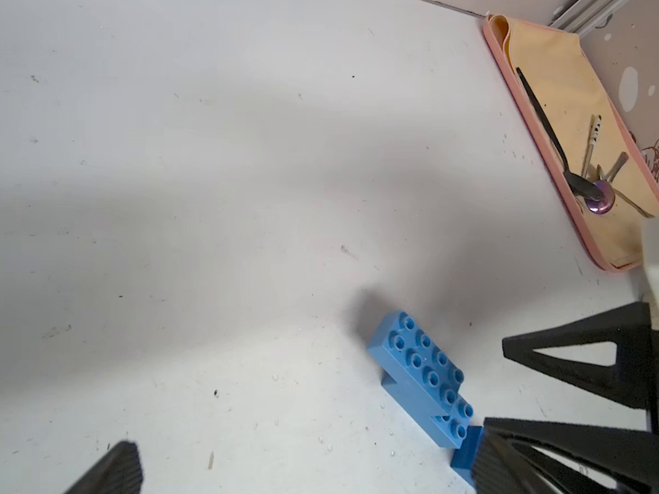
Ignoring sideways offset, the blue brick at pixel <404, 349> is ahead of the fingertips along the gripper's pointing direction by 123 millimetres.
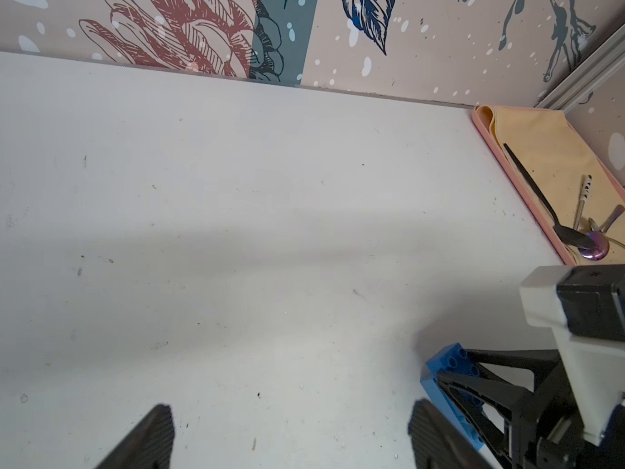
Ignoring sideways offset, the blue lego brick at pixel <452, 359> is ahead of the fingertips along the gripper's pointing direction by 133 millimetres.
